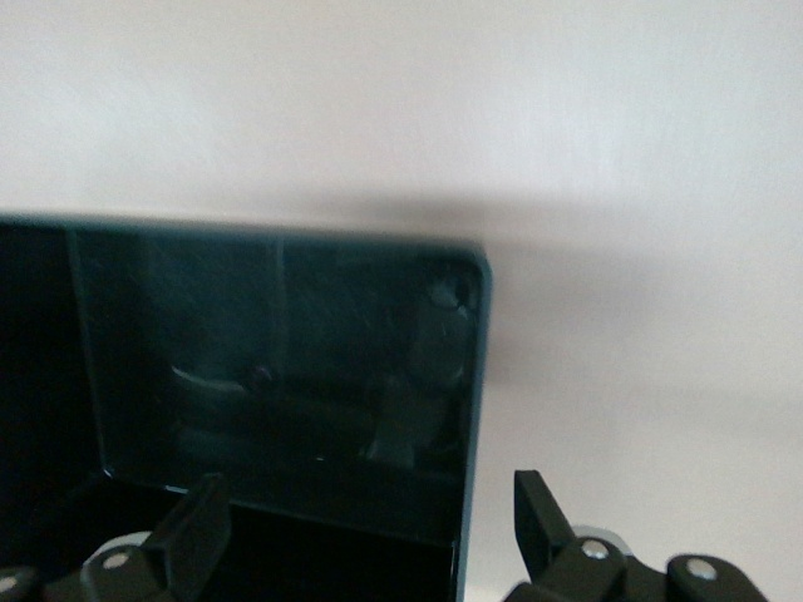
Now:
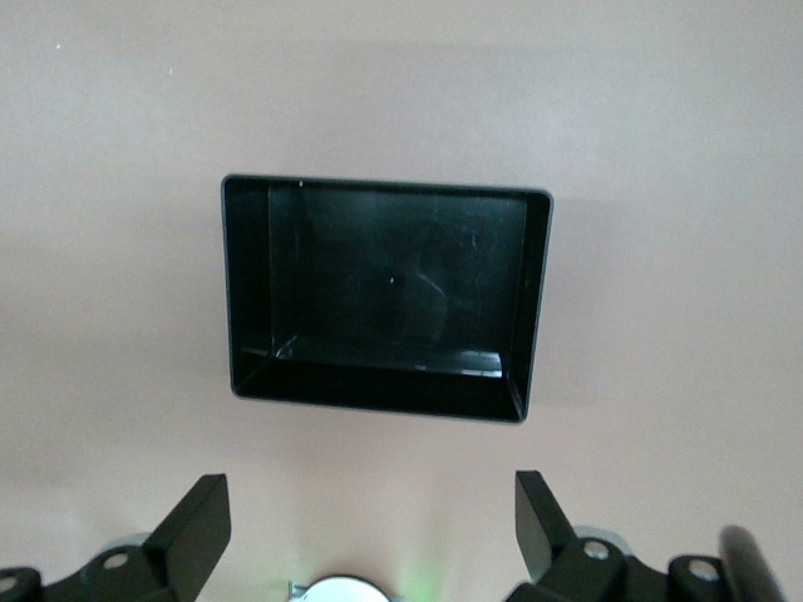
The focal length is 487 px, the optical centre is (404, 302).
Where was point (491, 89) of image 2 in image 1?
[404, 44]
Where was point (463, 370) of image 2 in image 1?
[382, 528]
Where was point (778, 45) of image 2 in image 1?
out of view
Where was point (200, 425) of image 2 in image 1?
hidden
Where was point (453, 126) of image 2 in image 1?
[341, 114]
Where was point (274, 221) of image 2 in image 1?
[84, 275]
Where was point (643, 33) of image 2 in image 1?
out of view
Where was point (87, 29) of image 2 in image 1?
out of view
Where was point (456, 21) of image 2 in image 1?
out of view
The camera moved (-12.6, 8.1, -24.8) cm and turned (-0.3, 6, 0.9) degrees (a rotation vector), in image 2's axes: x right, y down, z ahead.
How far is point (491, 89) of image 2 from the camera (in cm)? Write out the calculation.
Match in image 1: (404, 44)
Lens distortion: small
With the camera's turn undone = (404, 44) rotated by (0.3, -6, -0.9) degrees = (349, 40)
Shift in x = 349 - 491 = -142 px
Pixels from centre = 349 - 404 = -55 px
Depth = (focal length * move right - pixels from centre * move ahead) / shift = (487 * (-12.6) - (-55) * (-24.8)) / (-142) = (-6136.2 - 1364) / (-142) = -7500.2 / (-142) = 52.8 cm
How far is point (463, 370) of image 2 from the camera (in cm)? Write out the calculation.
Match in image 1: (382, 528)
Lens distortion: small
With the camera's turn undone = (382, 528) rotated by (0.3, -6, -0.9) degrees = (334, 528)
Shift in y = 528 - 370 = 158 px
Pixels from centre = 528 - 302 = 226 px
Depth = (focal length * move down - pixels from centre * move ahead) / shift = (487 * 8.1 - 226 * (-24.8)) / 158 = (3944.7 - (-5604.8)) / 158 = 9549.5 / 158 = 60.4 cm
